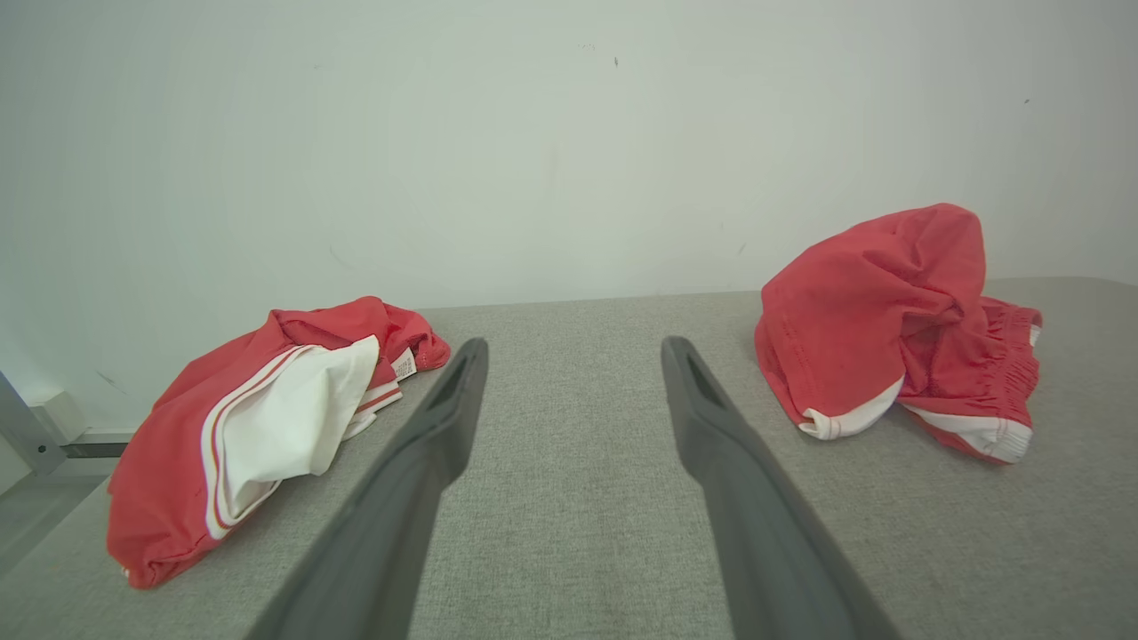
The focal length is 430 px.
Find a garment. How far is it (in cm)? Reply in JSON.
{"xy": [883, 332], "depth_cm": 26.3}
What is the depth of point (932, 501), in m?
0.23
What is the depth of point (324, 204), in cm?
58.6
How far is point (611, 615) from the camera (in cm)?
19.2
